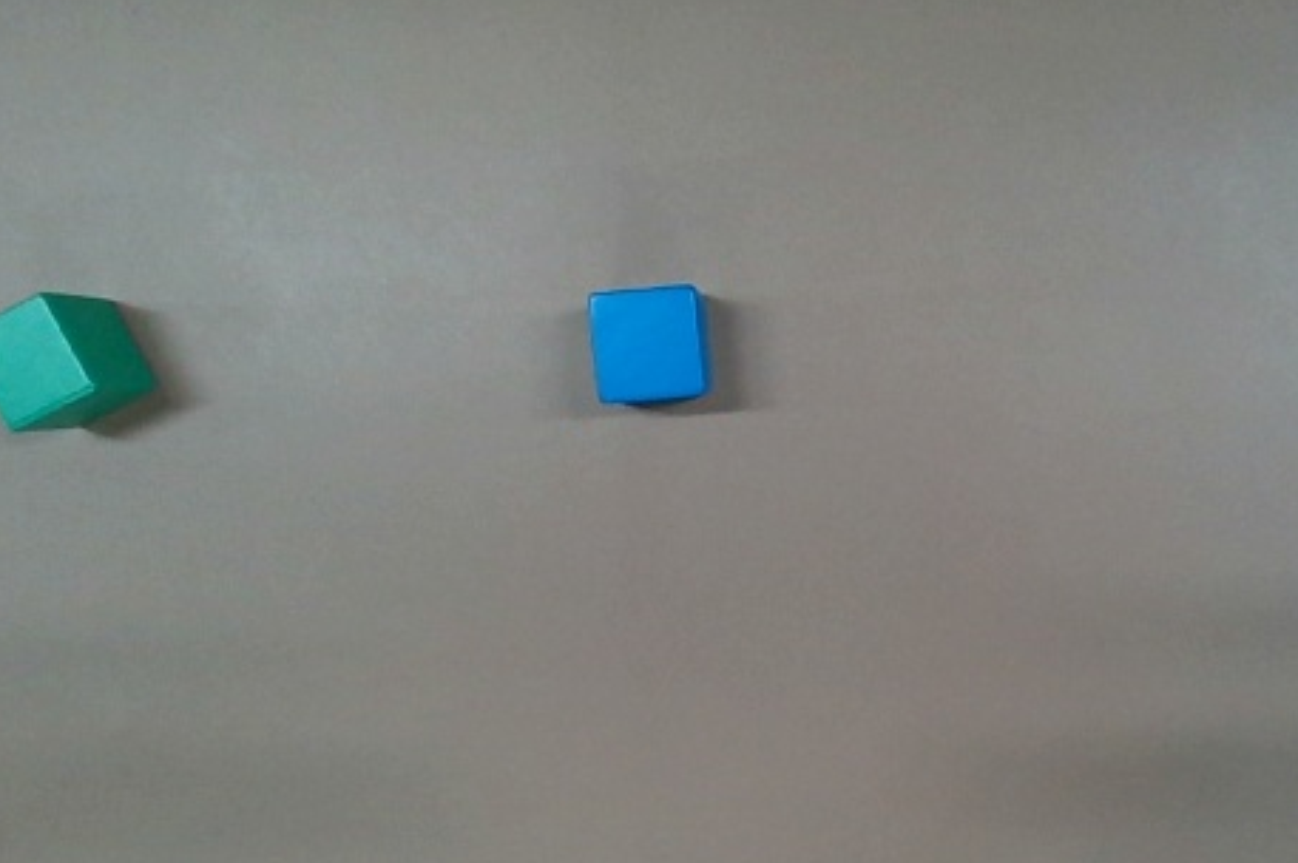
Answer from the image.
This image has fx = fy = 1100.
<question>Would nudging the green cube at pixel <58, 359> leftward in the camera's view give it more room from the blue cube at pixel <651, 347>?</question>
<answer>Yes</answer>
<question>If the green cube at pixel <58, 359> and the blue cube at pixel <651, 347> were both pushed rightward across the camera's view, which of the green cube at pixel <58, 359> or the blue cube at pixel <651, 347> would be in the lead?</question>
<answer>The blue cube</answer>
